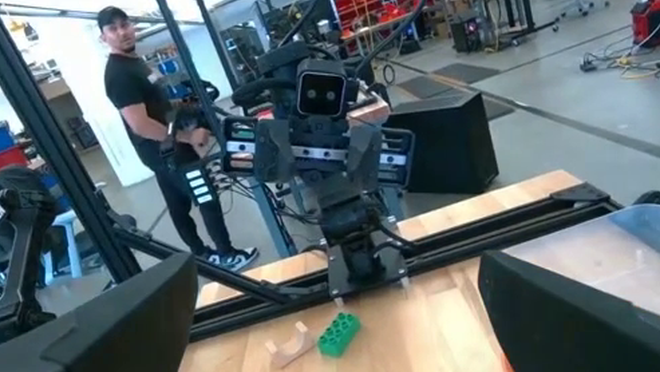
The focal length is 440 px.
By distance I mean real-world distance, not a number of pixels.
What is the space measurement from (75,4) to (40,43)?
604 millimetres

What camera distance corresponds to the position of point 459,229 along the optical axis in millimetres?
714

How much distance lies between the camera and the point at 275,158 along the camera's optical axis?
15.54 inches

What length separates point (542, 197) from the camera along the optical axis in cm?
73.7

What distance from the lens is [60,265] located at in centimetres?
234.1

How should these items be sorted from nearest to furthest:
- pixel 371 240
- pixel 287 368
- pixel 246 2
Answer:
pixel 287 368 → pixel 371 240 → pixel 246 2

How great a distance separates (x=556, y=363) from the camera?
0.08m

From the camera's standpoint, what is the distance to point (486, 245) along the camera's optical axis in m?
0.67

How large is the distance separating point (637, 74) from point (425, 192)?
7.244ft

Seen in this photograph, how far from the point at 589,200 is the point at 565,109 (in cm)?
305.8

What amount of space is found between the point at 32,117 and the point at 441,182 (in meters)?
2.27

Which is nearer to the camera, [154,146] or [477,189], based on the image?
[154,146]

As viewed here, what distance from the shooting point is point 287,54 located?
485 mm

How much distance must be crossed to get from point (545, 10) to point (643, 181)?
14.138 feet

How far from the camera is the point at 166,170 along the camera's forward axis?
2.07m

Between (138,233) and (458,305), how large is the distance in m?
0.48

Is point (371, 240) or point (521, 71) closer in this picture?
point (371, 240)

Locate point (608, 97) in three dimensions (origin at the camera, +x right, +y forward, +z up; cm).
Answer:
(203.8, 328.0, 65.2)

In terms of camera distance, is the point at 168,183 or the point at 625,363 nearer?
the point at 625,363

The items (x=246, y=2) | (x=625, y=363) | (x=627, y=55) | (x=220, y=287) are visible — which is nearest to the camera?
(x=625, y=363)

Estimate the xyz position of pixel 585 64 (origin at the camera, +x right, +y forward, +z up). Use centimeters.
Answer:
(229.1, 401.2, 108.7)

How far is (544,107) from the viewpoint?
3473 millimetres

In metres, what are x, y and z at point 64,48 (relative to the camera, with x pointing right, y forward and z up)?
(-2.814, 4.409, 1.456)
